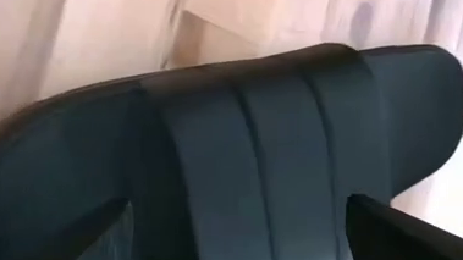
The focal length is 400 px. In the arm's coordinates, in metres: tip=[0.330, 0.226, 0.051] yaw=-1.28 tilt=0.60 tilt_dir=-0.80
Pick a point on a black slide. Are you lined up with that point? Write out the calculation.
Black slide: pixel (238, 147)
Where the gripper would land if lowered straight down: (209, 198)
Gap right in the image ~ 0.009 m
Gap up in the image ~ 0.016 m
Image right, in the arm's axes = (cos(yaw), sin(yaw)) = (cos(-1.28), sin(-1.28)) = (0.287, -0.958)
Image up, in the arm's axes = (-sin(yaw), cos(yaw)) = (0.958, 0.287)
Move = gap right * image right + gap up * image up = 0.009 * (0.287, -0.958) + 0.016 * (0.958, 0.287) = (0.018, -0.004) m
Goal = tip + move = (0.330, 0.226) + (0.018, -0.004) = (0.348, 0.222) m
Length of the move = sqrt(0.018**2 + (-0.004)**2) = 0.018 m
Lined up (within 0.02 m)? 0.018 < 0.02, so yes
